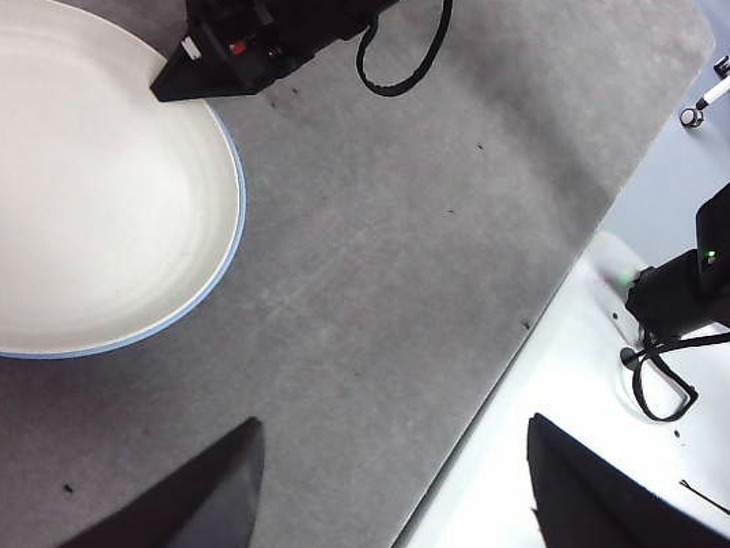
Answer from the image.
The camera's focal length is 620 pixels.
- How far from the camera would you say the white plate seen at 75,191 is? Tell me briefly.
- Looks like 33.4 cm.
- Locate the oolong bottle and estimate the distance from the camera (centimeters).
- This photo doesn't show any oolong bottle.
